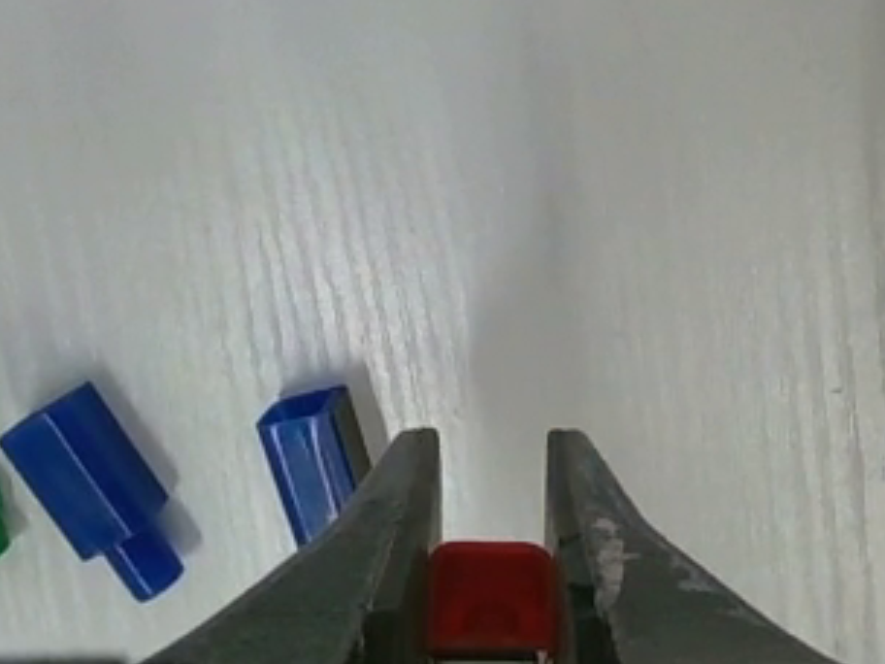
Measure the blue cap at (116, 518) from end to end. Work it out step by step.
True span ~ 3.4 cm
Opposite edges: (42, 409), (164, 590)
Span in the image = sqrt((164 - 42)**2 + (590 - 409)**2) = 218 px
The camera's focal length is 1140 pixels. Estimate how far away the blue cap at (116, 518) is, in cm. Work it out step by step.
Distance from the camera = focal length * true span / span in the image = 1140 * 3.4 / 218 = 17.8 cm
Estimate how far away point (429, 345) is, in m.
0.171
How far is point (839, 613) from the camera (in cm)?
17.7
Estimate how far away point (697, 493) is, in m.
0.174
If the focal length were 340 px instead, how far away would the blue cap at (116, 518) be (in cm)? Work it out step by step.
Distance from the camera = focal length * true span / span in the image = 340 * 3.4 / 218 = 5.3 cm
